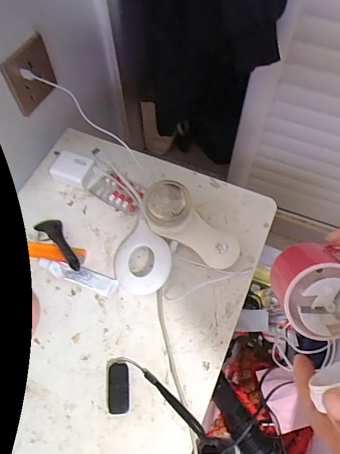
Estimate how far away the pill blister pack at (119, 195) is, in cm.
55.0
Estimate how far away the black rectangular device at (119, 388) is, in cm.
41.9
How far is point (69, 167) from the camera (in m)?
0.546
